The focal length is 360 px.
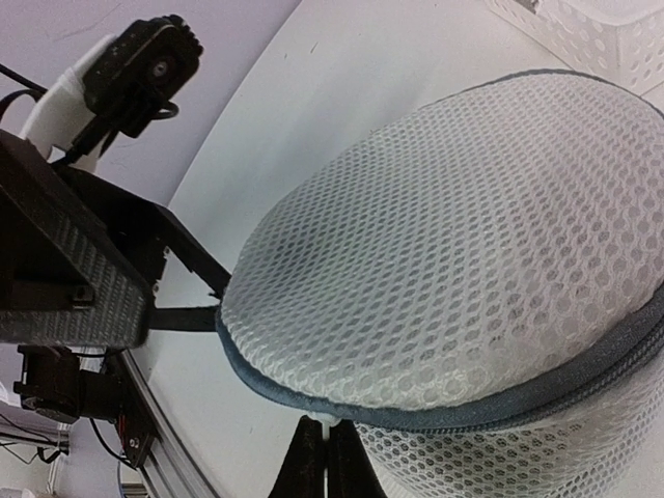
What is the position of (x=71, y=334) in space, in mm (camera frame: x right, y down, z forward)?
(-63, 21, 72)

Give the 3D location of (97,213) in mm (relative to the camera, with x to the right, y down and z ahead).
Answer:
(-101, -16, 136)

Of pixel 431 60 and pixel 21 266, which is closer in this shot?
pixel 21 266

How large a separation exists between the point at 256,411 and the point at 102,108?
0.257m

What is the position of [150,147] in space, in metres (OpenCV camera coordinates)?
(-0.276, -0.162, 0.506)

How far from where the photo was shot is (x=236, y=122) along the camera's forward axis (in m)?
0.508

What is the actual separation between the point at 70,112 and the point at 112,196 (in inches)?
1.76

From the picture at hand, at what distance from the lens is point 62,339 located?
7.1cm

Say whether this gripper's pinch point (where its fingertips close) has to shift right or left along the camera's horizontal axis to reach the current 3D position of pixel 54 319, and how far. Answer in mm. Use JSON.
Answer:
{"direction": "left", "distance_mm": 68}

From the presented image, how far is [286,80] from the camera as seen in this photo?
1.527ft

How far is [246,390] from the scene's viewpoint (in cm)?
29.7

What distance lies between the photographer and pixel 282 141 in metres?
0.406

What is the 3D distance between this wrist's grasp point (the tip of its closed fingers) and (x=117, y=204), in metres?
0.133

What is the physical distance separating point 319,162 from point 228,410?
256mm

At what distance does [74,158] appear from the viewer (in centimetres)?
13.1

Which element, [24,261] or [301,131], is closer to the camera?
[24,261]

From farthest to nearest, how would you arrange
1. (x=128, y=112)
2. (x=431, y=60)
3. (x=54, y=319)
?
(x=431, y=60) → (x=128, y=112) → (x=54, y=319)

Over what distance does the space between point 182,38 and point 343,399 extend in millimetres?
153

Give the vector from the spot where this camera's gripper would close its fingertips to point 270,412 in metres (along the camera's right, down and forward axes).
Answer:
(-0.046, 0.084, 0.180)

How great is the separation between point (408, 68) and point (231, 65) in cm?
35.9

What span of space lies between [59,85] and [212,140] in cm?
43.8

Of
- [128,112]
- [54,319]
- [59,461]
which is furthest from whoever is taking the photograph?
[59,461]

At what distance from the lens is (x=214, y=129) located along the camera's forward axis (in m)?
0.554

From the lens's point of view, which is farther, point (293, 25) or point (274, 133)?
point (293, 25)

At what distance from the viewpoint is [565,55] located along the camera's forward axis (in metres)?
0.202

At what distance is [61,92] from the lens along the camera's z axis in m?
0.118

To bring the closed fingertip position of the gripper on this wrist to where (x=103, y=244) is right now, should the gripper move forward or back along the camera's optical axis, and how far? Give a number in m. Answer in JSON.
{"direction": "back", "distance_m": 0.019}
